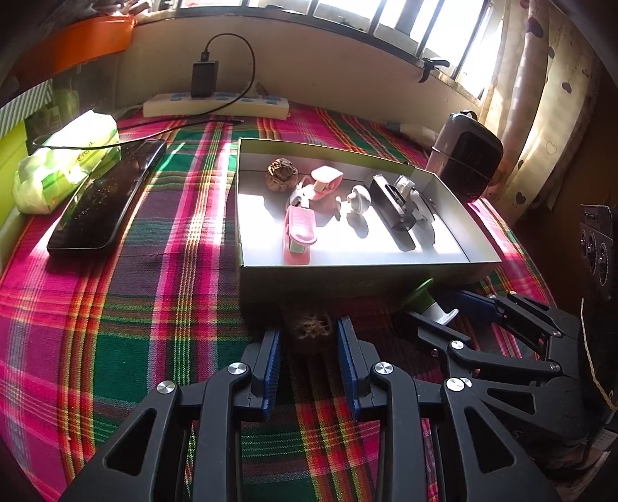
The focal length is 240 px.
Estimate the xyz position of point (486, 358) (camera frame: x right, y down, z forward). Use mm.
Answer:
(85, 46, 83)

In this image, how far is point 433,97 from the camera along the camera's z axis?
0.45 meters

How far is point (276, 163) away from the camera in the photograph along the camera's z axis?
0.610ft

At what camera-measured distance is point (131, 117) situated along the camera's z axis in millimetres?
271

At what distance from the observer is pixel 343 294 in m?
0.14

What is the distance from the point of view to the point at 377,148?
0.38 metres

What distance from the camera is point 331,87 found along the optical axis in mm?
427

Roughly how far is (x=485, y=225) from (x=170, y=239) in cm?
43.0

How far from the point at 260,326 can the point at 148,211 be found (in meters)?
0.13

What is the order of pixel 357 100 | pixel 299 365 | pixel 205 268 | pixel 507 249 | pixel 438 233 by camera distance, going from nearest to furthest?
1. pixel 299 365
2. pixel 205 268
3. pixel 438 233
4. pixel 507 249
5. pixel 357 100

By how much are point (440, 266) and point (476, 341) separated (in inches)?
3.35

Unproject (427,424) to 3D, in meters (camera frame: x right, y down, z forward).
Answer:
(0.073, 0.100, 0.108)

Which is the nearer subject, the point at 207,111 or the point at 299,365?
the point at 299,365

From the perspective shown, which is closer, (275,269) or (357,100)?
(275,269)

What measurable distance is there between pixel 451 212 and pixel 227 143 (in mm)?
281

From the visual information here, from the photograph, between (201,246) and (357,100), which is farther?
(357,100)

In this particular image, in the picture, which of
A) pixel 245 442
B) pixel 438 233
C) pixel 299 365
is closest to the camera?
pixel 245 442

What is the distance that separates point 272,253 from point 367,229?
9.1cm

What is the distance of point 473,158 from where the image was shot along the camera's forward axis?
0.863 feet

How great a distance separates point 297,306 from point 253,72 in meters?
0.49

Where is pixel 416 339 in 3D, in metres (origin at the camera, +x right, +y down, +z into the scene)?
(0.062, 0.044, 0.121)

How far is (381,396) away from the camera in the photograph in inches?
2.68

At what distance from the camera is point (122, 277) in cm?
11.9
